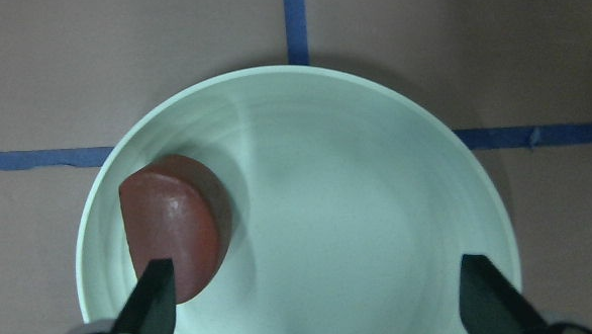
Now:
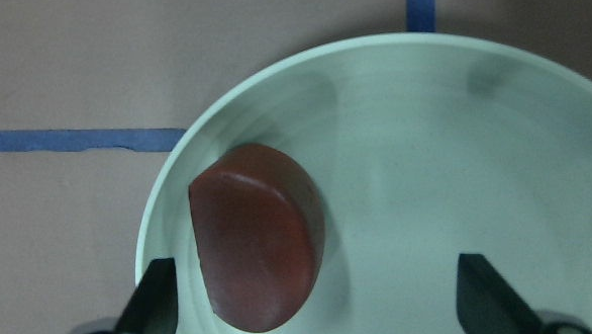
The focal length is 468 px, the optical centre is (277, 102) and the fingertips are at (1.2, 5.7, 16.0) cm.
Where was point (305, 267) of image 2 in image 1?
[213, 245]
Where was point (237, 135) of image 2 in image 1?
[161, 147]
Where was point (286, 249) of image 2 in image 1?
[197, 232]
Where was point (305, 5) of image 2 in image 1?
[211, 45]
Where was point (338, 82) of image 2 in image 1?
[238, 103]
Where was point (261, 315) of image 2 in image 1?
[181, 288]
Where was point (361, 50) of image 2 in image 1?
[249, 77]
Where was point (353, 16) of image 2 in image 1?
[247, 53]
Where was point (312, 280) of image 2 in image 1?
[220, 257]
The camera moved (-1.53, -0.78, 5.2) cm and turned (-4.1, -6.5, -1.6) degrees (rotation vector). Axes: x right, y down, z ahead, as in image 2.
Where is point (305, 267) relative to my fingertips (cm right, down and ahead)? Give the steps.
Match in image 1: (213, 245)
Lens distortion: small
Without the rotation = (213, 245) rotated by (4.1, 6.5, 1.6) degrees = (264, 207)
Parallax in y = 207 - 267 = -60 px
Pixels from centre = 207 - 102 = 105 px
Depth = (focal length * move down - pixels from centre * move ahead) / parallax = (468 * (-0.78) - 105 * 5.2) / (-60) = (-365.04 - 546) / (-60) = -911.04 / (-60) = 15.2 cm
Right of the camera = (x - centre x) * depth / focal length = (305 - 277) * 15.2 / 468 = 0.9 cm
Down from the camera = (y - centre y) * depth / focal length = (267 - 102) * 15.2 / 468 = 5.4 cm
Offset = (right, down, depth) - fingertips = (0.9, 5.4, 15.2) - (1.2, 5.7, 16.0) = (-0.3, -0.3, -0.8) cm
Between the fingers? yes
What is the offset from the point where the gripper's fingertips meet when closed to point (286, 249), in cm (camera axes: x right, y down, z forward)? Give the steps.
Match in image 1: (197, 232)
Lens distortion: small
Without the rotation = (197, 232) rotated by (4.1, 6.5, 1.6) degrees = (249, 194)
Parallax in y = 194 - 249 = -55 px
Pixels from centre = 194 - 102 = 92 px
Depth = (focal length * move down - pixels from centre * move ahead) / parallax = (468 * (-0.78) - 92 * 5.2) / (-55) = (-365.04 - 478.4) / (-55) = -843.44 / (-55) = 15.3 cm
Right of the camera = (x - centre x) * depth / focal length = (286 - 277) * 15.3 / 468 = 0.3 cm
Down from the camera = (y - centre y) * depth / focal length = (249 - 102) * 15.3 / 468 = 4.8 cm
Offset = (right, down, depth) - fingertips = (0.3, 4.8, 15.3) - (1.2, 5.7, 16.0) = (-0.9, -0.9, -0.7) cm
Between the fingers? maybe
